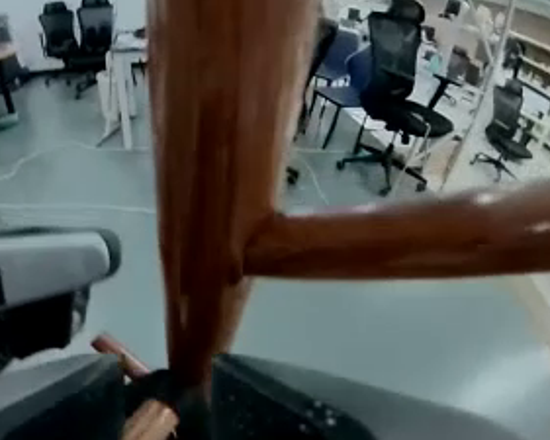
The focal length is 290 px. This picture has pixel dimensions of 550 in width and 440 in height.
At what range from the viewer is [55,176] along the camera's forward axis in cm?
166.2

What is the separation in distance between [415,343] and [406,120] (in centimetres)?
132.8

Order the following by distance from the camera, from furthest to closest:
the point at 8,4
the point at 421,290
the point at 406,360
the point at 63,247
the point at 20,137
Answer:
the point at 8,4
the point at 20,137
the point at 421,290
the point at 406,360
the point at 63,247

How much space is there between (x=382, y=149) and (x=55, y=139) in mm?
2894

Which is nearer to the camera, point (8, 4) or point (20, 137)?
point (20, 137)

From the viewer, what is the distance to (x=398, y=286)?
1.612m

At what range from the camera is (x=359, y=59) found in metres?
2.379

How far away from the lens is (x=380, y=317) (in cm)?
144.6

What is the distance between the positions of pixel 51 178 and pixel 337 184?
2034 mm

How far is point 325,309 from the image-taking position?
139.3 centimetres

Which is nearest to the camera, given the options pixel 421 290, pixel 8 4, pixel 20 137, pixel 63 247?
pixel 63 247

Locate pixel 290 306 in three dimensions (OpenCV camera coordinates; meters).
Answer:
(0.080, 0.383, 1.357)

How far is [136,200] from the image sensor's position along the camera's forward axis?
5.399 feet

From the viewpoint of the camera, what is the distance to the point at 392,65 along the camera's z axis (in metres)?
1.953

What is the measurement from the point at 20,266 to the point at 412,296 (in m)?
1.754

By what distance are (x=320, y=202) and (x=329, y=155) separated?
2.188 ft

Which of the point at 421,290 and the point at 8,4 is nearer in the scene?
the point at 421,290

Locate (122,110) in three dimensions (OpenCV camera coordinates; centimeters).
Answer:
(-106.8, -82.6, 187.2)

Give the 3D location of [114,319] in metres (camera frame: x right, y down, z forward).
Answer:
(-0.659, 0.448, 1.103)

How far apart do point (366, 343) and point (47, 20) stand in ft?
16.630

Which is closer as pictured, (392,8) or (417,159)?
(392,8)

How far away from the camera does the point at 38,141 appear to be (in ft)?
6.394

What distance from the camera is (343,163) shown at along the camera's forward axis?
237.7cm
